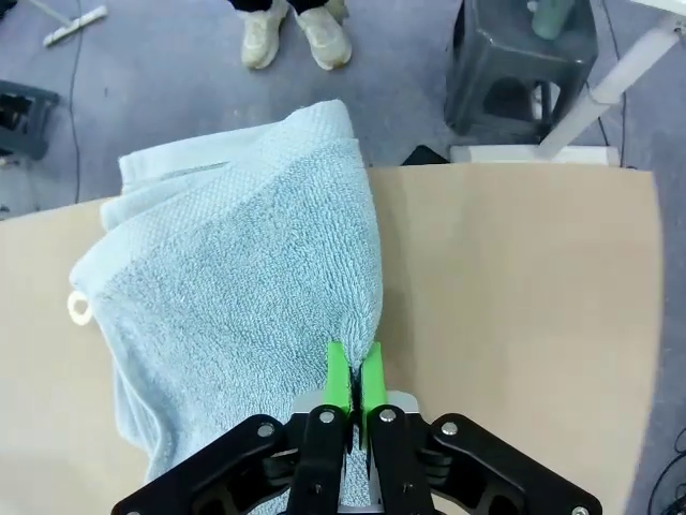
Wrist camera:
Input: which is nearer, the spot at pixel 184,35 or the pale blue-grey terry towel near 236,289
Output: the pale blue-grey terry towel near 236,289
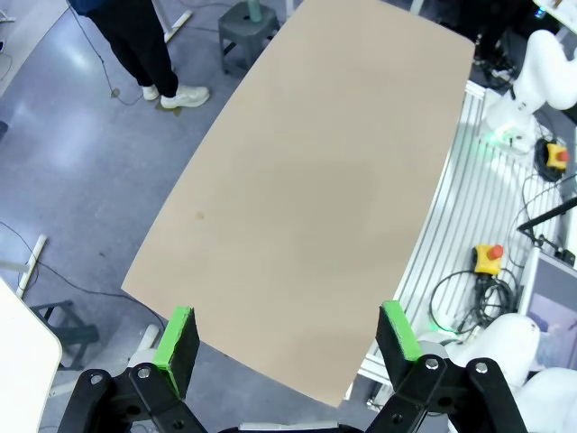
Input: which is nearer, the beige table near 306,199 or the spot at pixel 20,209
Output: the beige table near 306,199
